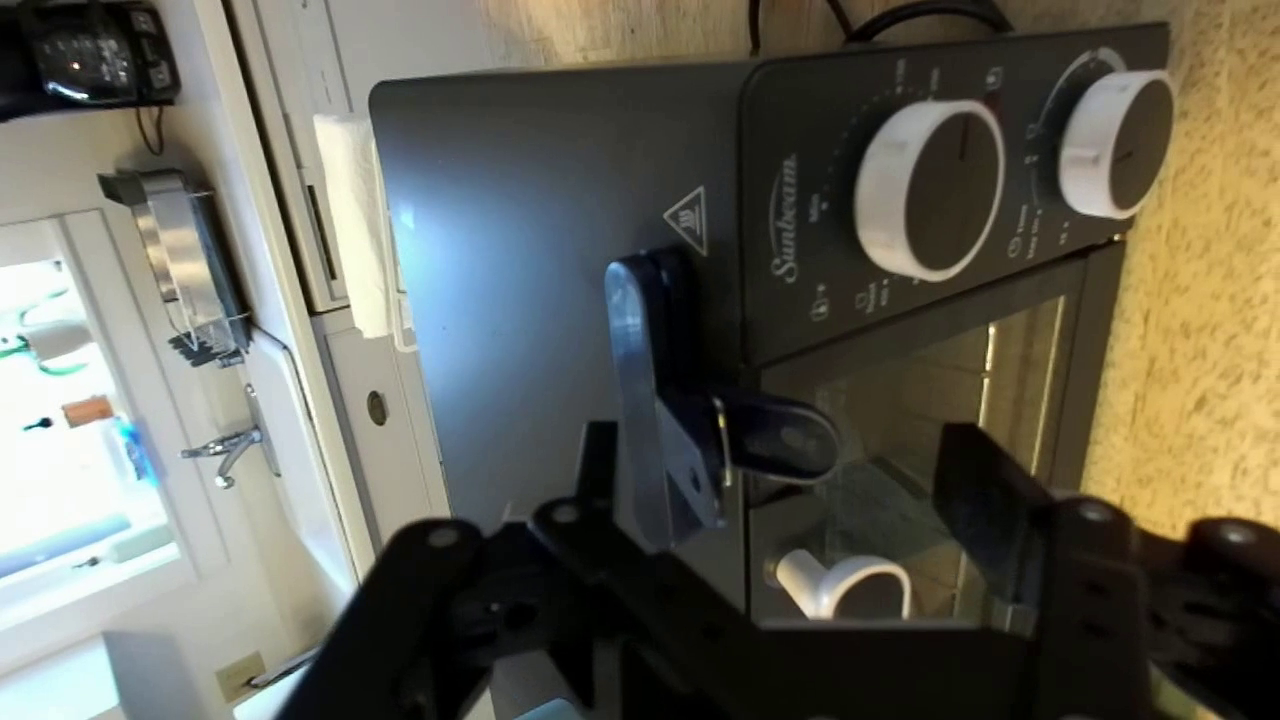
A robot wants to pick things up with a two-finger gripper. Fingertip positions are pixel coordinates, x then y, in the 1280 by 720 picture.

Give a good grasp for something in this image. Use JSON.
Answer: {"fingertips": [[611, 245], [757, 534]]}

